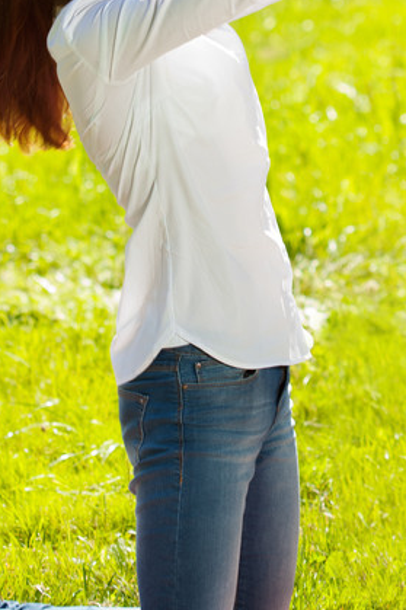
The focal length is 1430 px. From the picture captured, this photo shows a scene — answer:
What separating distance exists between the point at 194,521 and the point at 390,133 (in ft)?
17.0

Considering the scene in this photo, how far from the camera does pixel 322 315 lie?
6042 millimetres

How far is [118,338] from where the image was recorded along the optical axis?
340 cm

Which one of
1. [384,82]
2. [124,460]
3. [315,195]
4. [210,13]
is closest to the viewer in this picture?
[210,13]

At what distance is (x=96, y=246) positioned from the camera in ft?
22.6

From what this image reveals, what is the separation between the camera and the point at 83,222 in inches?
280

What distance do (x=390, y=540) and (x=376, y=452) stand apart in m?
0.56

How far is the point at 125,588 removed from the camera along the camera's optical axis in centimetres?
438

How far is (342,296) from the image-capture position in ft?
20.7

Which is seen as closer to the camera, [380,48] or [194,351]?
[194,351]

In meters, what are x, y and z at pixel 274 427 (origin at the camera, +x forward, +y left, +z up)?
(3.53, -0.17, -0.29)

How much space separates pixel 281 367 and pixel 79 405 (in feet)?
6.76

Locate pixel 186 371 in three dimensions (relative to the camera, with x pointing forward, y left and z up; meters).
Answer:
(3.27, 0.04, -0.15)

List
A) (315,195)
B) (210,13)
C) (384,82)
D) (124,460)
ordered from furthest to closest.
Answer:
(384,82) → (315,195) → (124,460) → (210,13)

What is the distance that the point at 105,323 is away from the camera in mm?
6024

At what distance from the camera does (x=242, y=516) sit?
11.2 ft

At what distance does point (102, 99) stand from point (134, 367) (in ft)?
2.04

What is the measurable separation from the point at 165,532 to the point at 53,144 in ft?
3.21

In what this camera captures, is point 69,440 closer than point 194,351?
No

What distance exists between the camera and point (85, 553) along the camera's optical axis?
4535mm

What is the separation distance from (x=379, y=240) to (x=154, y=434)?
12.1 feet

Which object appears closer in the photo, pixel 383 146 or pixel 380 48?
pixel 383 146

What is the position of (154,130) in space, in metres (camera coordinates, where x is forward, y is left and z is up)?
(3.23, 0.11, 0.40)
